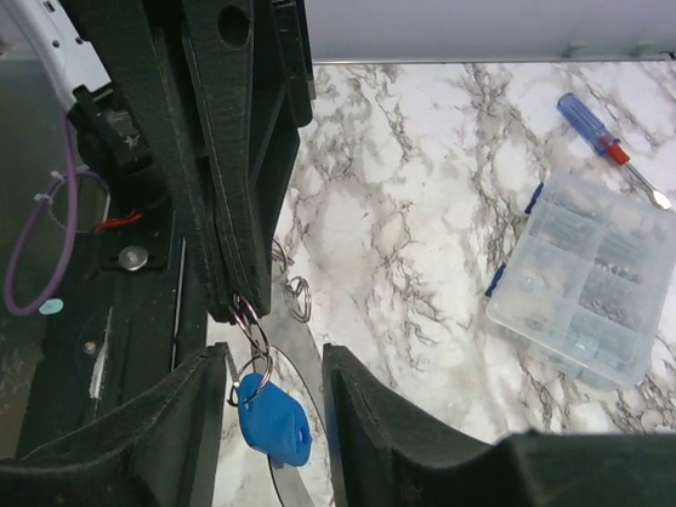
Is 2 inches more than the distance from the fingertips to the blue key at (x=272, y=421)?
Yes.
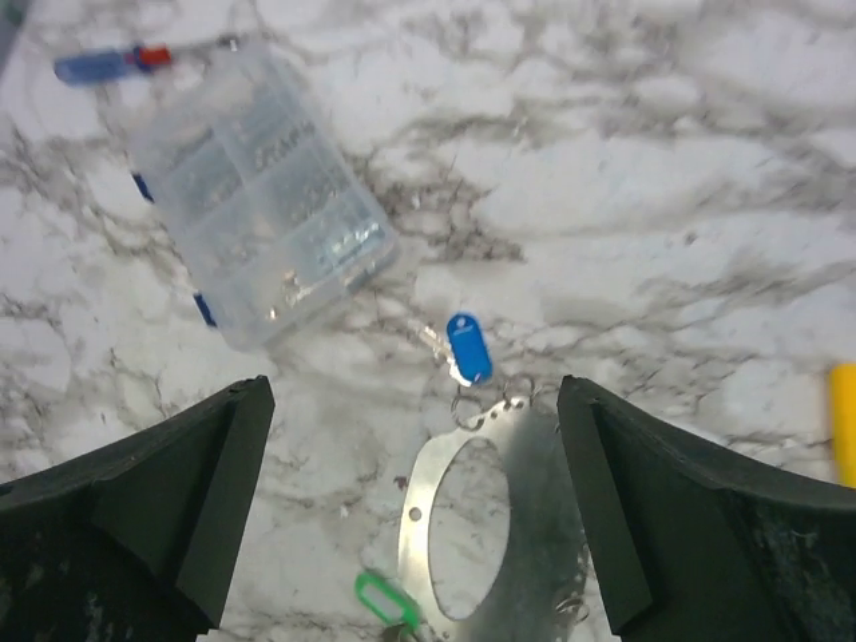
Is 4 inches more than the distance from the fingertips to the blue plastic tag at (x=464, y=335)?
No.
